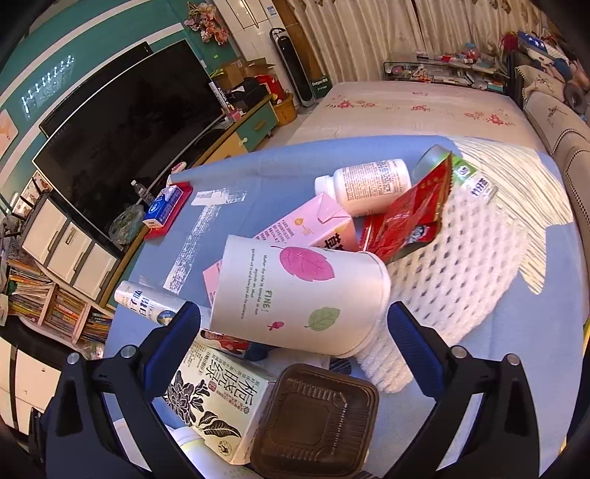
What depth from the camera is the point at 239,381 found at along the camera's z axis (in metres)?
0.12

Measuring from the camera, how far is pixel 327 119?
57.15 inches

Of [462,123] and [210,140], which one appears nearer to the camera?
[462,123]

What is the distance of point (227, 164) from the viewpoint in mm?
331

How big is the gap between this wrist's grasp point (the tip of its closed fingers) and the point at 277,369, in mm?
64

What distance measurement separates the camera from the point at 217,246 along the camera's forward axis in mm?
263

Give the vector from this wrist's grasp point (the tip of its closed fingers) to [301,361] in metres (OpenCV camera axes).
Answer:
(0.005, 0.051, 0.020)

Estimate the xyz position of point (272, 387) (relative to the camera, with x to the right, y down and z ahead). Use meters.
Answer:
(-0.012, 0.088, 0.116)

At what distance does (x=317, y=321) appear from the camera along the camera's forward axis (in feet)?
0.34

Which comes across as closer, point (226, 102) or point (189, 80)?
point (189, 80)

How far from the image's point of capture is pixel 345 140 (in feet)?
0.84

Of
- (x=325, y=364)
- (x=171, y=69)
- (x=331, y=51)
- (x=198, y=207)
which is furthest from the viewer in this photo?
(x=331, y=51)

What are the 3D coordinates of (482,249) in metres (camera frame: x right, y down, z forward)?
(0.119, 0.005, 0.106)

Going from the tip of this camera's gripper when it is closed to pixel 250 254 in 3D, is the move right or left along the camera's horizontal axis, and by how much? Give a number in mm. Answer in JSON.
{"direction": "left", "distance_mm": 21}

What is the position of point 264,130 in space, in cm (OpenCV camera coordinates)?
(-24.4, -96.5, 181.0)

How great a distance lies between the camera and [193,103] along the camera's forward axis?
4.770 feet

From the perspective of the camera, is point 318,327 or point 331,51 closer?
point 318,327

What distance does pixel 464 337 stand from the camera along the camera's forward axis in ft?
0.39

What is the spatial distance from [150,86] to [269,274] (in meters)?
1.83

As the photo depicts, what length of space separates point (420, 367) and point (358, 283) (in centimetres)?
5.3

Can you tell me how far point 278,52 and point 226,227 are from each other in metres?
2.21

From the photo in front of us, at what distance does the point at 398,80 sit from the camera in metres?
1.57

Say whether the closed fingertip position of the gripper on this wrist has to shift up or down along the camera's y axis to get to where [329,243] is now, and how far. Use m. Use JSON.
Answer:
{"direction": "up", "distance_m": 0.035}

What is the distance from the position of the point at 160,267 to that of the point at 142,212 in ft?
3.77

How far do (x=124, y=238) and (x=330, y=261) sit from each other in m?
1.42

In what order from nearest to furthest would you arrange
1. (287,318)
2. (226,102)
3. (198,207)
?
(287,318) < (198,207) < (226,102)

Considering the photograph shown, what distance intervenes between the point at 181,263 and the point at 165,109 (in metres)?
1.65
